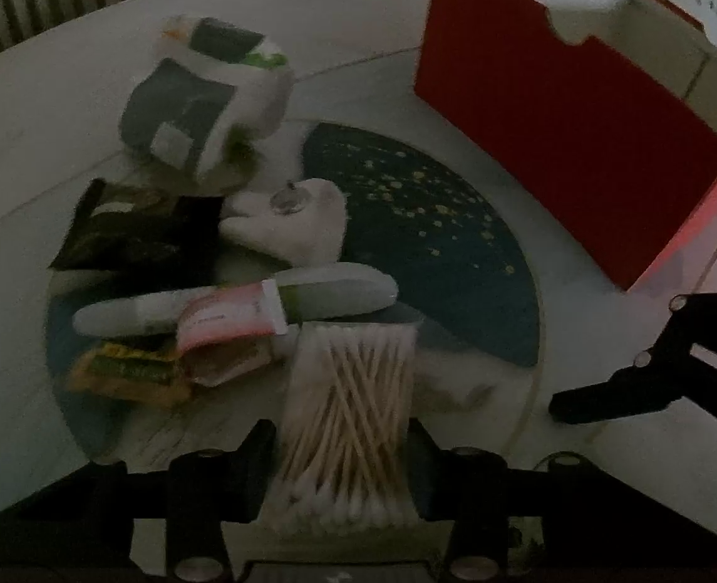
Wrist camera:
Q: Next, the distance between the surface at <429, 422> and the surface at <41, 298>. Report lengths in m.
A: Roughly 0.189 m
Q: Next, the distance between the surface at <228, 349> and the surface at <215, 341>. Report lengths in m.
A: Roughly 0.009 m
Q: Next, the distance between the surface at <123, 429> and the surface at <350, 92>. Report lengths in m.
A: Roughly 0.250 m
